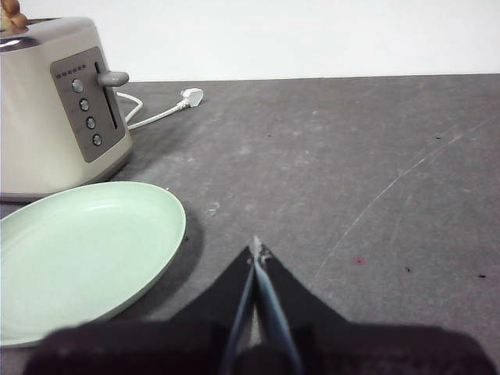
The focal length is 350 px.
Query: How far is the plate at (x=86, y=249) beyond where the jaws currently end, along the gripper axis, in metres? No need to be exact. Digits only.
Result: 0.17
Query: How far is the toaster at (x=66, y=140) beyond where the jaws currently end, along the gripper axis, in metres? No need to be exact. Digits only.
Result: 0.25
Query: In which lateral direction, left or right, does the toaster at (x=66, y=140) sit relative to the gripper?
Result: left
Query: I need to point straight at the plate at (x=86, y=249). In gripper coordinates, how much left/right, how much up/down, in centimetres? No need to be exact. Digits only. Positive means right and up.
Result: -16, -10
